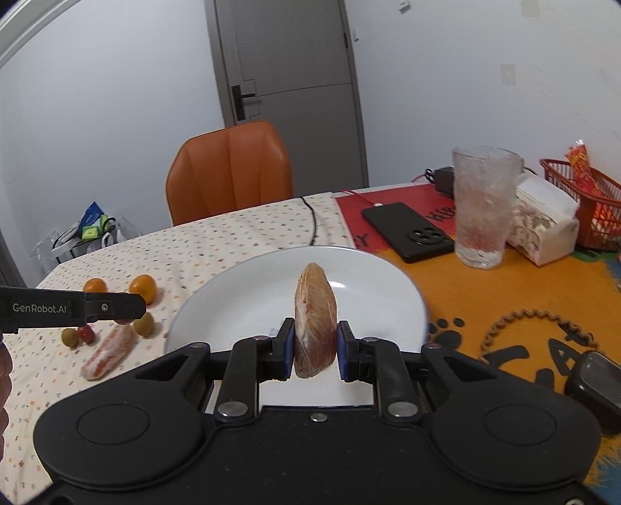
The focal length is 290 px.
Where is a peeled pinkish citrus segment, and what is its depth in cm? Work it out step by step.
Pixel: (315, 323)
Endpoints: (294, 320), (336, 320)
Apparent span = 336 - 294 = 42 px
True span ≈ 2.0 cm
Depth = focal length · true span / apparent span = 290 · 2.0 / 42 = 13.8 cm
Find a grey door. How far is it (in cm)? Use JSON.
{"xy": [287, 93], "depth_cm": 164.6}
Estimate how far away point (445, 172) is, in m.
0.46
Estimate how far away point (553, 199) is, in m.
0.27
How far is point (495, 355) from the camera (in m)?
0.19
